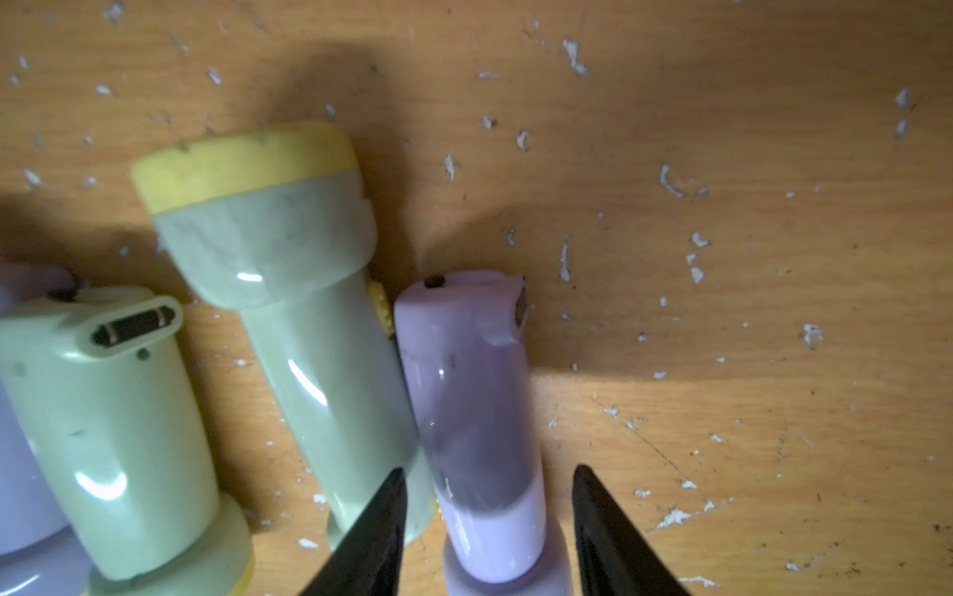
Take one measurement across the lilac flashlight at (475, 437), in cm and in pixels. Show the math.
Real span ≈ 3.3 cm
Opposite edges: (422, 446), (534, 429)
Span in the image = √((534 − 422)² + (446 − 429)²) = 113 px
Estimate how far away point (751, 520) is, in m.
0.141
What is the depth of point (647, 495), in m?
0.139
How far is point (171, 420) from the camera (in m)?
0.108
